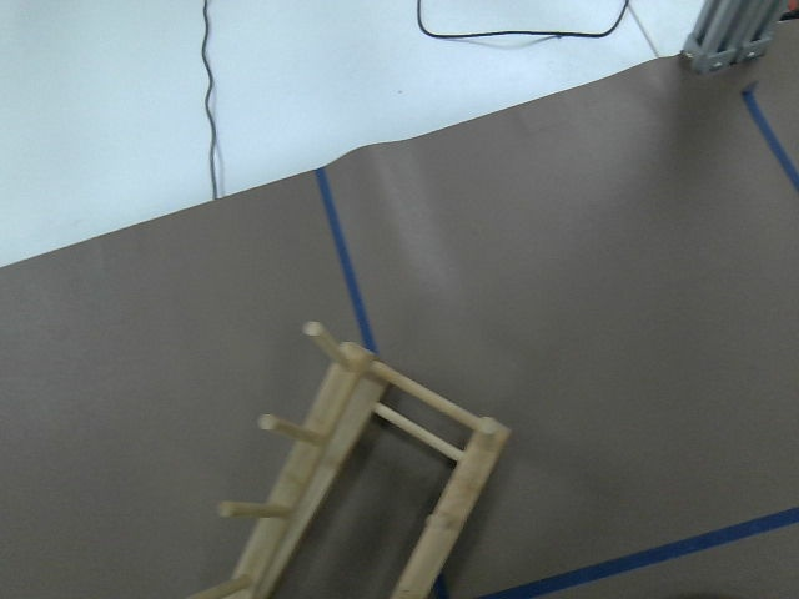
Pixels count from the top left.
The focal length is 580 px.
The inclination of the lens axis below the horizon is 70°.
